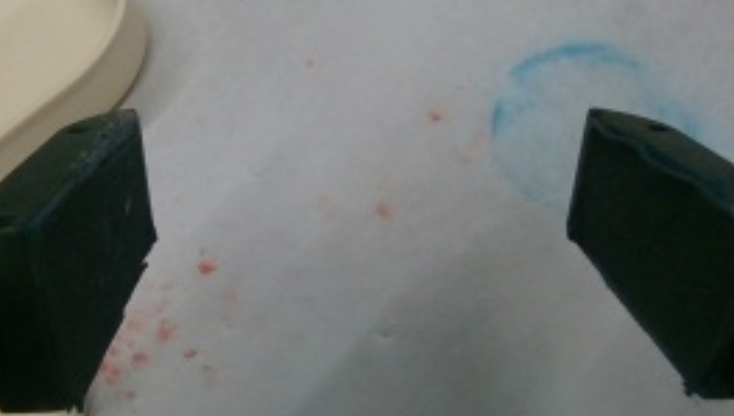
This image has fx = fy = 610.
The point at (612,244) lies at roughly 10.1 cm from the camera.
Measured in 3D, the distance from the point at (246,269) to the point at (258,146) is 3.5 cm.
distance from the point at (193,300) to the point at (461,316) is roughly 6.4 cm
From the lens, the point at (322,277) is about 14.2 cm away.
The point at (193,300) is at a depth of 14.5 cm.
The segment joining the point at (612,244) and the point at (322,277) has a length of 6.6 cm.
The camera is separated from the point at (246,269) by 14.6 cm.
